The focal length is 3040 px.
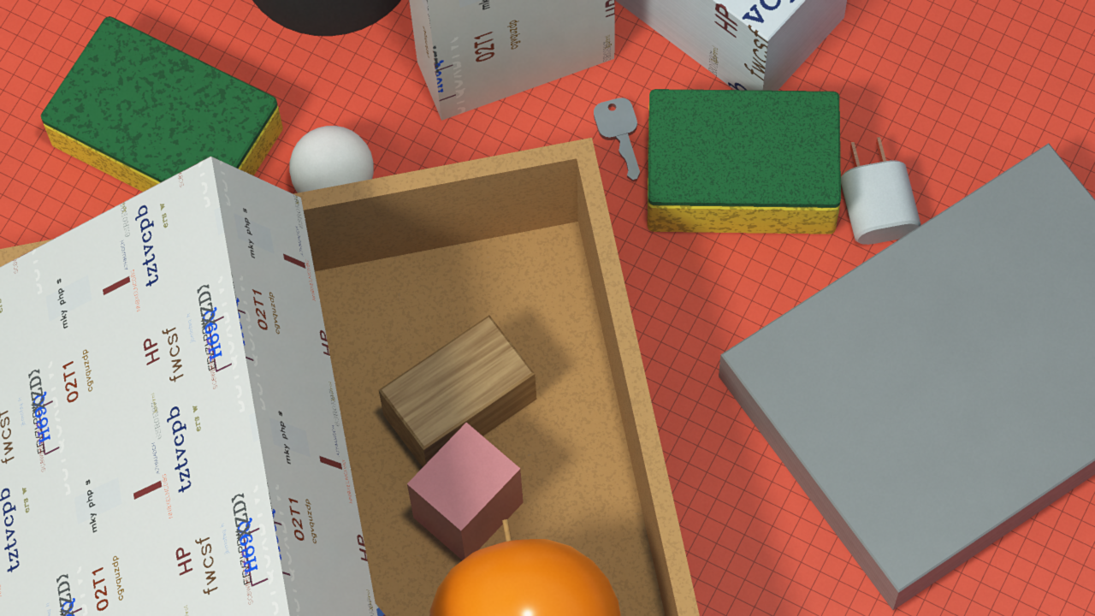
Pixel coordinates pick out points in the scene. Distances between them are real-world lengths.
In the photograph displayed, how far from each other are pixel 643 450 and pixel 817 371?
0.347 feet

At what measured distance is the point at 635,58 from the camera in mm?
1479

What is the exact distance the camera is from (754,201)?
4.621ft

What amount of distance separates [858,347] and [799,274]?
0.06 meters

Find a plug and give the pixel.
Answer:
(879, 199)

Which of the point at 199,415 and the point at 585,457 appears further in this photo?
the point at 585,457

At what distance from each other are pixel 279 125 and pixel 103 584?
11.89 inches

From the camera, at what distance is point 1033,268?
140.1 cm

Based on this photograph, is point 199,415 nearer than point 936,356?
Yes

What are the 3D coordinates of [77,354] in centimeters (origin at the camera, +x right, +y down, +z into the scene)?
(-19.8, 2.0, 127.8)

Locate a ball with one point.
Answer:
[329,159]

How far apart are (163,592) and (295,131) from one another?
0.32 meters

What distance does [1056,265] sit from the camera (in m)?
1.40

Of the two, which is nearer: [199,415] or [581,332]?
[199,415]

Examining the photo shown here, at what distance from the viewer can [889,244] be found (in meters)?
1.44

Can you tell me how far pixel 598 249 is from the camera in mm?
1360

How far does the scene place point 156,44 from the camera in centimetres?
145.0

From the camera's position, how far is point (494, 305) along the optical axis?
142.9cm

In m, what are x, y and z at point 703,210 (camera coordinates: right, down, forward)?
(0.073, -0.046, 1.417)
